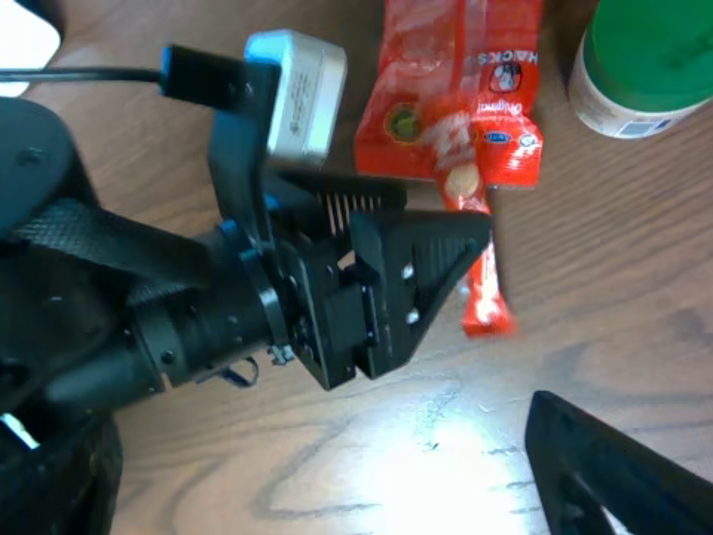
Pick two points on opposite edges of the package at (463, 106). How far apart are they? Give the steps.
Physical size ≈ 9.6 cm
Edge pixels: (369, 106), (531, 106)
Size in the image = 531 - 369 = 162 px
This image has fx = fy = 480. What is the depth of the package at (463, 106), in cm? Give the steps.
Distance = focal length × physical size / size in the image = 480 × 9.6 / 162 = 28.4 cm
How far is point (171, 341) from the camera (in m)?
0.173
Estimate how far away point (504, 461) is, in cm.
30.5
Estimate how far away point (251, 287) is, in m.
0.183
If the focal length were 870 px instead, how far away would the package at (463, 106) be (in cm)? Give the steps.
Distance = focal length × physical size / size in the image = 870 × 9.6 / 162 = 51.6 cm
